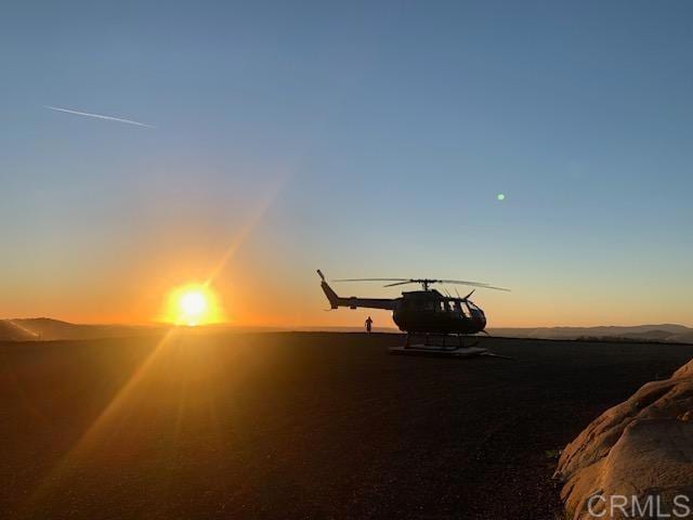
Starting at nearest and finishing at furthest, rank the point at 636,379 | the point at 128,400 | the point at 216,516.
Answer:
the point at 216,516, the point at 128,400, the point at 636,379

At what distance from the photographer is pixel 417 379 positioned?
19609 mm

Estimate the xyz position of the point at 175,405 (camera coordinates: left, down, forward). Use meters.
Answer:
(4.95, 4.23, 15.12)

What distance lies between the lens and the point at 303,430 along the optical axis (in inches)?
471

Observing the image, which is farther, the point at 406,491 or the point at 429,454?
the point at 429,454

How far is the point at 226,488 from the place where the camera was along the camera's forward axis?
8.42m

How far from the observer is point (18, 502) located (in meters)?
7.94

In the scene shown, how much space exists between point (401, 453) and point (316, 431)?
99.5 inches

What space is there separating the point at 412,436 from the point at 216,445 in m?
4.18

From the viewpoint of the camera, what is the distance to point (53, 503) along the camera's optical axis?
788 cm

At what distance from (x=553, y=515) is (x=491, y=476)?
1794 mm

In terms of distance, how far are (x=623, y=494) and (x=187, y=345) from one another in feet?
108

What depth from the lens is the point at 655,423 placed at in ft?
24.6

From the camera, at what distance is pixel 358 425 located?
490 inches

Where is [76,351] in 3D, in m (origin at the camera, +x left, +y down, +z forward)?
(14.35, 4.86, 27.66)

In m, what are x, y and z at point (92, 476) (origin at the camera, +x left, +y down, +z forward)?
(4.44, 3.78, 9.11)

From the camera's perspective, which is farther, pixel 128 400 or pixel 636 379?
pixel 636 379

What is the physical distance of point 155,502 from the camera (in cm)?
789

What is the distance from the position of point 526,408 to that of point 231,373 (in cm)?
1227

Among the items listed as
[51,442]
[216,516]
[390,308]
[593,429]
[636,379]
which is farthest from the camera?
[390,308]

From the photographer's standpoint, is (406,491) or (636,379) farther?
(636,379)

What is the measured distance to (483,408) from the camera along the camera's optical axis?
14.0 meters

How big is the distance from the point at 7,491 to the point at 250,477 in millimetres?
3866
